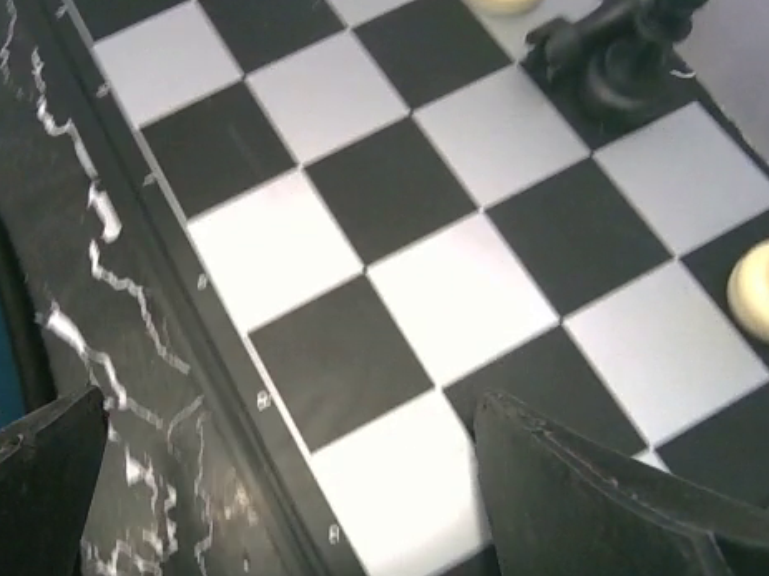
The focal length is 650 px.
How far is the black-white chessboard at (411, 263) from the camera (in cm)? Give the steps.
Real size ≈ 15.2 cm
Endpoints: (225, 361), (712, 105)
Apparent size = √((712 - 225)² + (361 - 105)²) = 550 px
Depth = focal length × real size / apparent size = 650 × 15.2 / 550 = 18.0 cm
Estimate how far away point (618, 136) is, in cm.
17.7
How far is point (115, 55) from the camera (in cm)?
19.7
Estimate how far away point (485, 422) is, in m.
0.138
